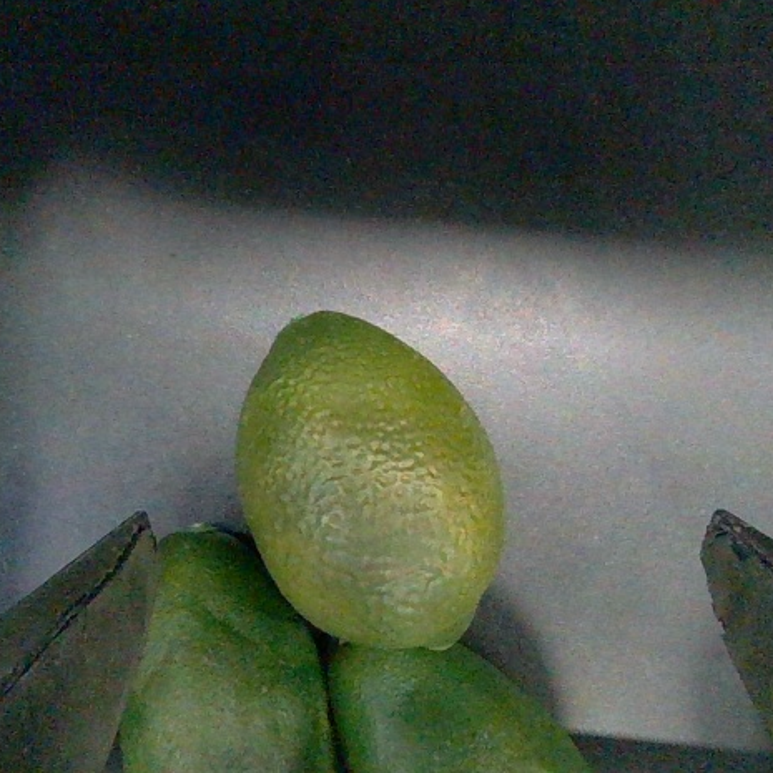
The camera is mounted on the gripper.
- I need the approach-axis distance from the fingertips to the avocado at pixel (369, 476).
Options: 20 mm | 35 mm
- 35 mm
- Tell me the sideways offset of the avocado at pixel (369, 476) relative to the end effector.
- 6 mm left
